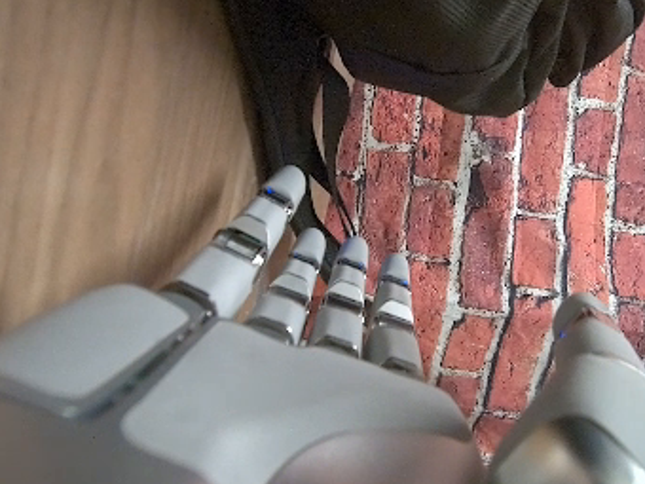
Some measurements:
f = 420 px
> the spot at [359, 107] further than 40 cm from cam
Reply YES or NO.
YES
> Estimate depth: the spot at [52, 101].
10.8 cm
> From this vantage point, how far off is the spot at [363, 25]?
16.3 cm
> What's the depth to the spot at [427, 289]?
51.9 cm
> please estimate depth for the spot at [40, 156]
10.8 cm
